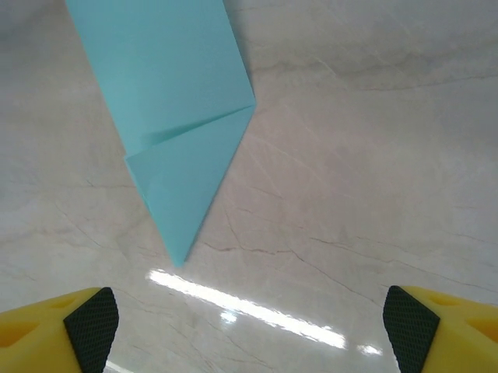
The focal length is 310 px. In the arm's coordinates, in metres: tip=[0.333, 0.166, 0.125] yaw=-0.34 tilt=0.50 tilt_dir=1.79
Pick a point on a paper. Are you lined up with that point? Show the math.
Paper: at (165, 58)
Going straight down, the gripper lands at: (297, 233)
Offset right in the image ≈ -0.082 m
Offset up in the image ≈ 0.116 m
Image right, in the arm's axes = (cos(yaw), sin(yaw)) = (cos(-0.34), sin(-0.34)) = (0.943, -0.333)
Image up, in the arm's axes = (-sin(yaw), cos(yaw)) = (0.333, 0.943)
Move = offset right * image right + offset up * image up = -0.082 * (0.943, -0.333) + 0.116 * (0.333, 0.943) = (-0.039, 0.137) m
Goal = tip + move = (0.333, 0.166) + (-0.039, 0.137) = (0.294, 0.303) m
Distance to move = sqrt((-0.039)^2 + 0.137^2) = 0.142 m
Lined up (within 0.02 m)? 0.142 >= 0.02, so no
